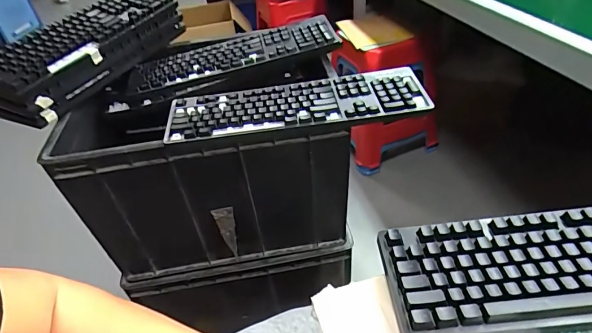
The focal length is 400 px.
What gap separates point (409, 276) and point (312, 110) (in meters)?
0.34

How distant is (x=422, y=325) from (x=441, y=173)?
1.57 meters

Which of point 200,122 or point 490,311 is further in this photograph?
point 200,122

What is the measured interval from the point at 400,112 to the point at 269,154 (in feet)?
0.80

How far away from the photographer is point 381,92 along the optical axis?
0.69m

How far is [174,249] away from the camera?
0.86 metres

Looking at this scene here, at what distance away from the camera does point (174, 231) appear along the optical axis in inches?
32.55

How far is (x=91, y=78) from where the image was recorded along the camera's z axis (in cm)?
80.7

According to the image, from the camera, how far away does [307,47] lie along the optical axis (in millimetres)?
814

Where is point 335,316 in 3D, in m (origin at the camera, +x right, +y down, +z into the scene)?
(0.046, 0.172, 0.453)

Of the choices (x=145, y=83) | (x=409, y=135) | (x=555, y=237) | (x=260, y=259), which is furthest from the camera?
(x=409, y=135)

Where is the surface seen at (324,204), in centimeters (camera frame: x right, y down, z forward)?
(6.2, 8.1, 85.5)

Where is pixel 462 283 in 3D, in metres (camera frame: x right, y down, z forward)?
(0.173, 0.121, 0.412)

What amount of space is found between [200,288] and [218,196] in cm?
29.1

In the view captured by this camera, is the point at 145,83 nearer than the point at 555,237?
No

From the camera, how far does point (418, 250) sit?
45.1 cm

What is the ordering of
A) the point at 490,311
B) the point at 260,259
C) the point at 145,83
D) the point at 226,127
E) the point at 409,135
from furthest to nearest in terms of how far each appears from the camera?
the point at 409,135 → the point at 260,259 → the point at 145,83 → the point at 226,127 → the point at 490,311

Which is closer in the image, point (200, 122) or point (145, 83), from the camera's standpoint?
point (200, 122)

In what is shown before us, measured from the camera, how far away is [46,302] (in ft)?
1.03

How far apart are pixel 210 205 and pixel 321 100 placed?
30.6 cm

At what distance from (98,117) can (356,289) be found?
71.4 cm

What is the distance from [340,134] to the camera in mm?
699

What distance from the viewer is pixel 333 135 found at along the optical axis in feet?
2.29
